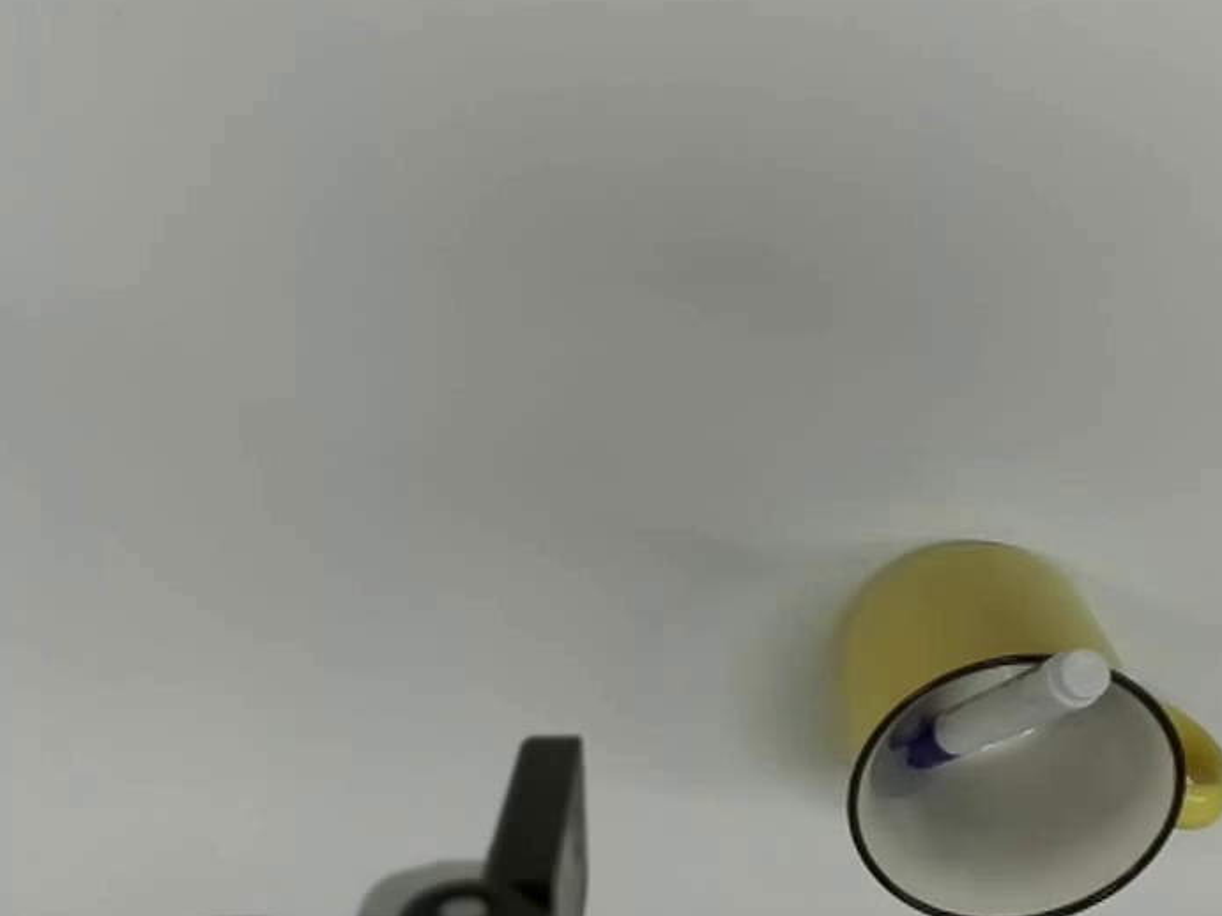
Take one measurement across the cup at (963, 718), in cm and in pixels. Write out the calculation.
Real size: about 12.1 cm
Edges: (854, 597), (1117, 889)
Size in pixels = sqrt((1117 - 854)^2 + (889 - 597)^2) = 393 px
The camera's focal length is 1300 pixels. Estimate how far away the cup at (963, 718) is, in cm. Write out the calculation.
Depth = focal length * real size / size in pixels = 1300 * 12.1 / 393 = 40.0 cm
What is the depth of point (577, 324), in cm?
38.5
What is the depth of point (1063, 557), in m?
0.43
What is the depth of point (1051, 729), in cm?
42.7
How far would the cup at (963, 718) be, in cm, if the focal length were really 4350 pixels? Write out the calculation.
Depth = focal length * real size / size in pixels = 4350 * 12.1 / 393 = 133.9 cm
